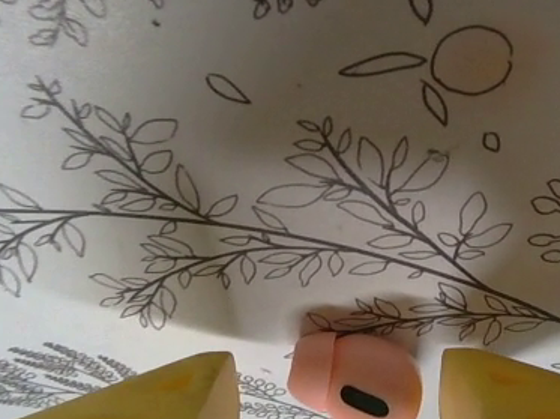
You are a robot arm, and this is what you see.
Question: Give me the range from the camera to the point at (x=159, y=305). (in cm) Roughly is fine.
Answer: approximately 10 cm

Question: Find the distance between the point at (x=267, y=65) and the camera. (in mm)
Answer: approximately 65 mm

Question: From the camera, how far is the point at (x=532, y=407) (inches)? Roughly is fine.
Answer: approximately 3 in

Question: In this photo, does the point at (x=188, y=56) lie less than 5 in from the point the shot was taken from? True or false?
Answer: true

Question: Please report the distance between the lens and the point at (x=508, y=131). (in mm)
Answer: approximately 68 mm

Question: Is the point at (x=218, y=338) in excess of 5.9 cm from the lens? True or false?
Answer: true

